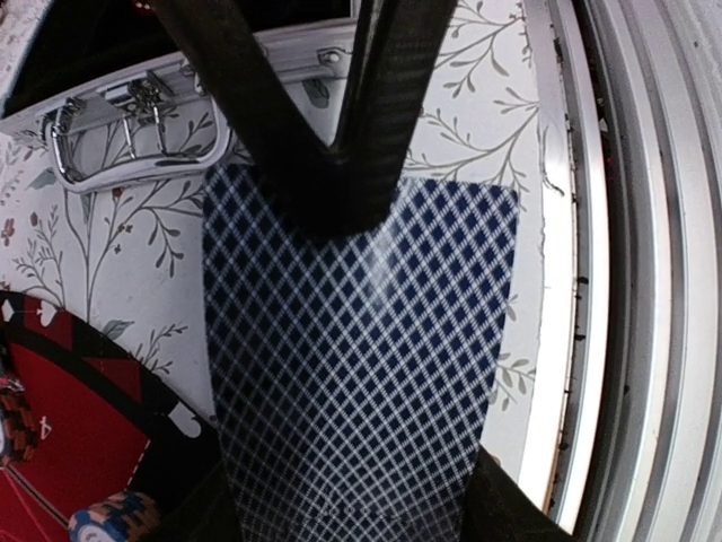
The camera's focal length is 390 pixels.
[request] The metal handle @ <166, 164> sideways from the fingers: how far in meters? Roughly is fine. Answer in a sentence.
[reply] The lateral move that lines the hand up with the metal handle @ <166, 164> is 0.08 meters left.
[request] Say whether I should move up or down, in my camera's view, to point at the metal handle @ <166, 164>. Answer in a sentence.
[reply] In the wrist camera frame, the gripper points at the metal handle @ <166, 164> by going up.
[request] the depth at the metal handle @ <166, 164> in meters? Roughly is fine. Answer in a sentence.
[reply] The distance between the camera and the metal handle @ <166, 164> comes out to 0.14 meters.
